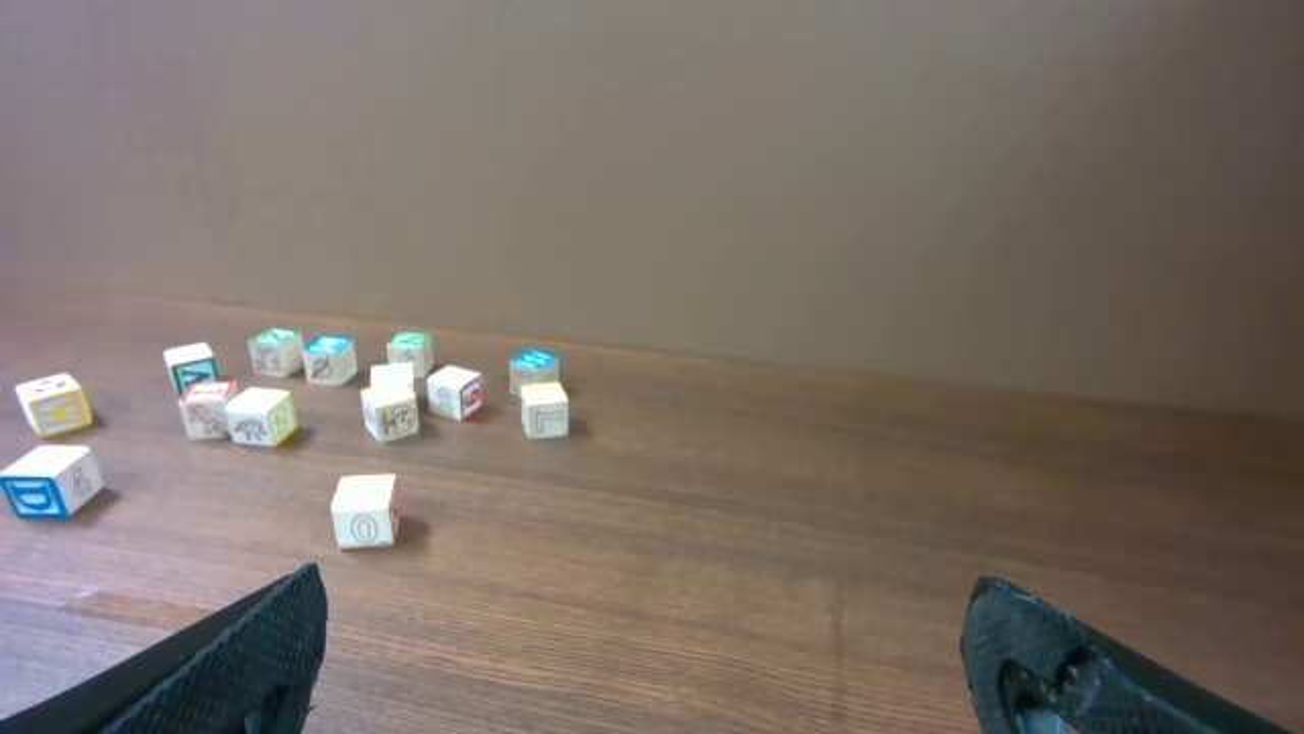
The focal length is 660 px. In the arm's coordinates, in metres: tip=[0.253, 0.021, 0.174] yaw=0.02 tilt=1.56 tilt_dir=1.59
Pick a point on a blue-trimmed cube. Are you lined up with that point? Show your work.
Blue-trimmed cube: at (43, 484)
Going straight down, the gripper lands: below the image
Gap right in the image ≈ -0.330 m
Gap up in the image ≈ 0.235 m
Image right, in the arm's axes = (cos(yaw), sin(yaw)) = (cos(0.02), sin(0.02)) = (1.000, 0.020)
Image up, in the arm's axes = (-sin(yaw), cos(yaw)) = (-0.020, 1.000)
Move = gap right × image right + gap up × image up = -0.330 × (1.000, 0.020) + 0.235 × (-0.020, 1.000) = (-0.335, 0.228) m
New position = tip + move = (0.253, 0.021) + (-0.335, 0.228) = (-0.082, 0.249) m
Length of the move = √((-0.335)² + 0.228²) = 0.405 m
Lined up (within 0.02 m)? 0.405 ≥ 0.02, so no
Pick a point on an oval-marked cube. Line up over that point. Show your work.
Oval-marked cube: at (365, 508)
Going straight down, the gripper lands: below the image
Gap right in the image ≈ -0.144 m
Gap up in the image ≈ 0.221 m
Image right, in the arm's axes = (cos(yaw), sin(yaw)) = (cos(0.02), sin(0.02)) = (1.000, 0.020)
Image up, in the arm's axes = (-sin(yaw), cos(yaw)) = (-0.020, 1.000)
Move = gap right × image right + gap up × image up = -0.144 × (1.000, 0.020) + 0.221 × (-0.020, 1.000) = (-0.148, 0.218) m
New position = tip + move = (0.253, 0.021) + (-0.148, 0.218) = (0.105, 0.239) m
Length of the move = √((-0.148)² + 0.218²) = 0.263 m
Lined up before the move (within 0.02 m)? 0.263 ≥ 0.02, so no
